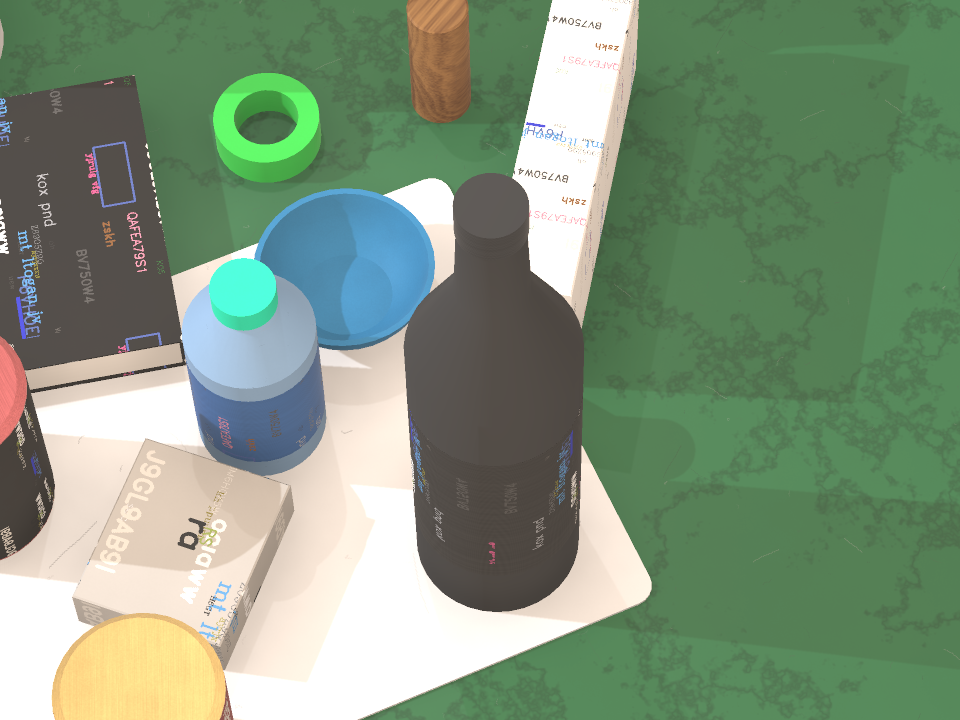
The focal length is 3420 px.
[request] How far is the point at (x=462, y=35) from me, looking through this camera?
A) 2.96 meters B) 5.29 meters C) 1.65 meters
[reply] C
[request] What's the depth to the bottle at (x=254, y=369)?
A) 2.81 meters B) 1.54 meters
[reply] B
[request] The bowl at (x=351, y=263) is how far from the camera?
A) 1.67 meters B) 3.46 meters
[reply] A
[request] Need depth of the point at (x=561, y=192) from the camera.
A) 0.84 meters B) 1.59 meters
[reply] B
